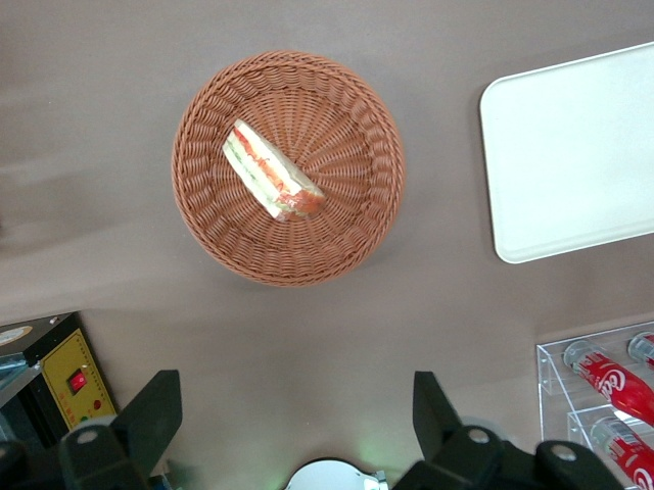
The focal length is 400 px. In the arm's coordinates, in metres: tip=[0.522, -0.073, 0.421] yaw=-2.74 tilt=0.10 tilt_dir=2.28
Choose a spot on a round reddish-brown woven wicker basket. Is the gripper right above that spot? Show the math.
Round reddish-brown woven wicker basket: pixel (305, 102)
Spot straight below the gripper: (310, 213)
Offset right in the picture ≈ -0.003 m
Offset up in the picture ≈ 0.146 m
Picture right, in the arm's axes = (cos(yaw), sin(yaw)) = (cos(-2.74), sin(-2.74)) = (-0.920, -0.391)
Picture up, in the arm's axes = (-sin(yaw), cos(yaw)) = (0.391, -0.920)
Move = offset right * picture right + offset up * picture up = -0.003 * (-0.920, -0.391) + 0.146 * (0.391, -0.920) = (0.060, -0.133) m
Target = tip + move = (0.522, -0.073) + (0.060, -0.133) = (0.582, -0.206) m
Distance to move = sqrt(0.060^2 + (-0.133)^2) = 0.146 m
Lined up (within 0.02 m)? 0.146 >= 0.02, so no
